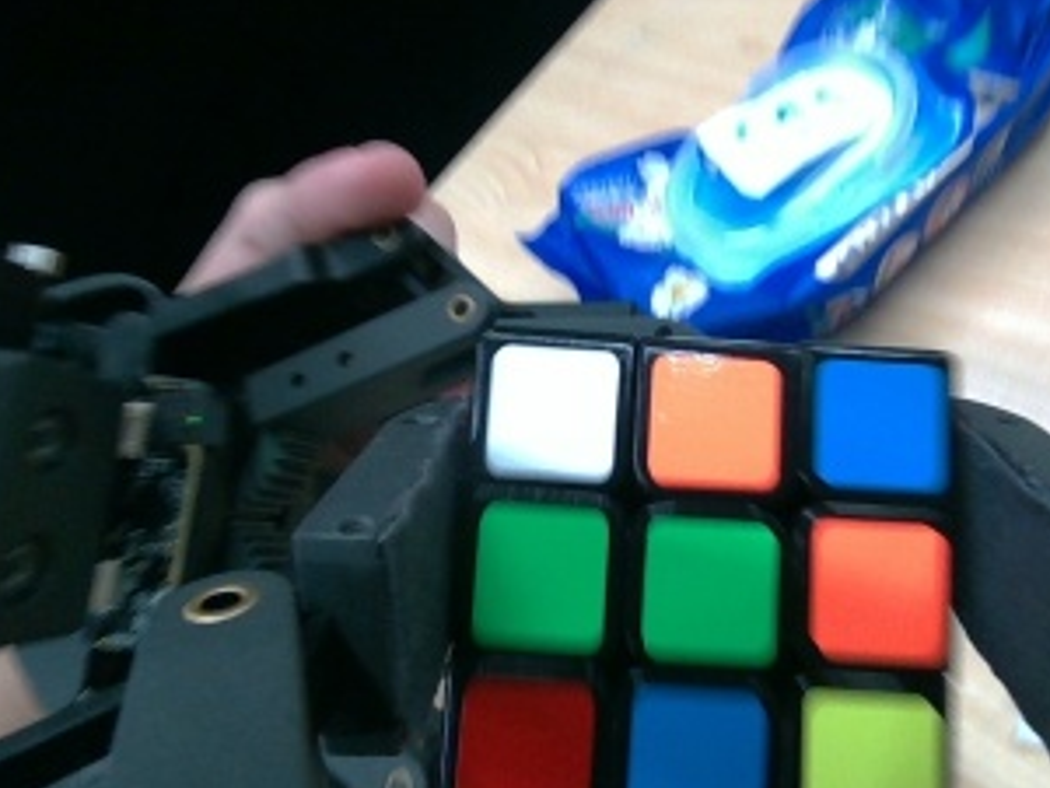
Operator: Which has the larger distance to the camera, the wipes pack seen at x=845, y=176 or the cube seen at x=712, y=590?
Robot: wipes pack
